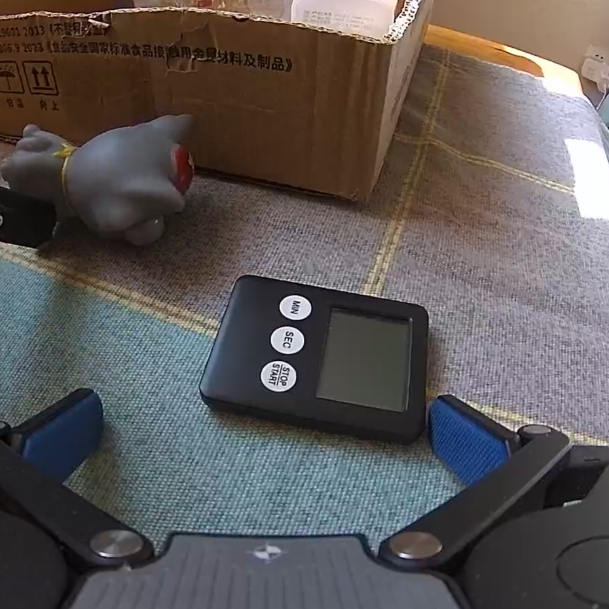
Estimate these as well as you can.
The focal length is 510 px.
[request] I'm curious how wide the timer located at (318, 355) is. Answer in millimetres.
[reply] about 69 mm
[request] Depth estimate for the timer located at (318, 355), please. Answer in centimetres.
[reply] about 15.9 cm
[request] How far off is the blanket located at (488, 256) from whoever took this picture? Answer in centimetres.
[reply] about 20.3 cm
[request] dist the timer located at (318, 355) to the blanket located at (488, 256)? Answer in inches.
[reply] about 3.8 in
